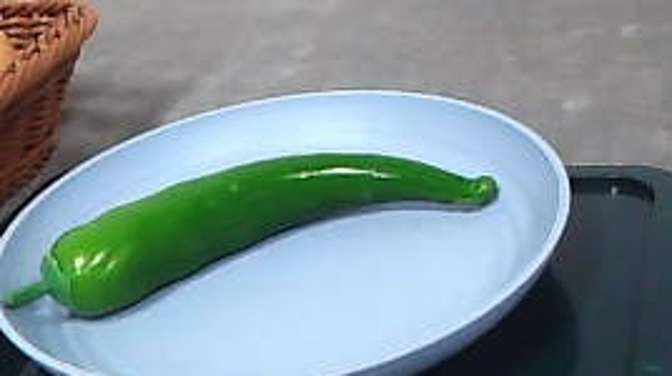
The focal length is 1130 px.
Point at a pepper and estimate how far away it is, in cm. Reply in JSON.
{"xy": [164, 236], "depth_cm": 39.0}
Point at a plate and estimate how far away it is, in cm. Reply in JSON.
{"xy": [337, 307], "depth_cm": 37.5}
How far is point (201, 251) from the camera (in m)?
0.399
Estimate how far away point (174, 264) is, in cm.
39.4
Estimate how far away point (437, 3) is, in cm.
61.9
